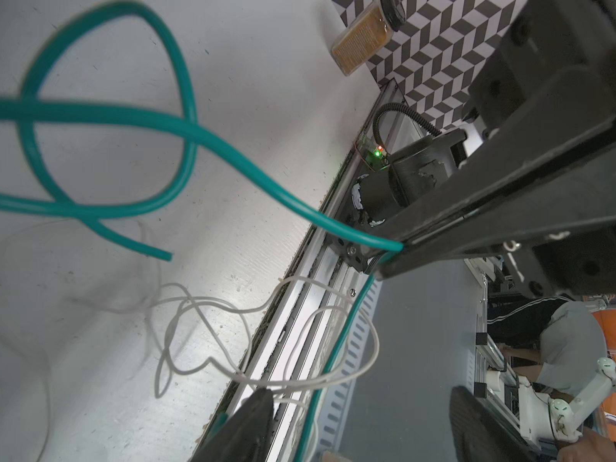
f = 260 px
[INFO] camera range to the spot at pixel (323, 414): 26 centimeters.
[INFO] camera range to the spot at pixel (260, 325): 26 centimeters.
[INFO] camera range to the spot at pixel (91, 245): 20 centimeters.
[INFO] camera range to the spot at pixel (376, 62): 50 centimeters.
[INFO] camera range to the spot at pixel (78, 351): 18 centimeters.
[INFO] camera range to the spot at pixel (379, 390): 32 centimeters.
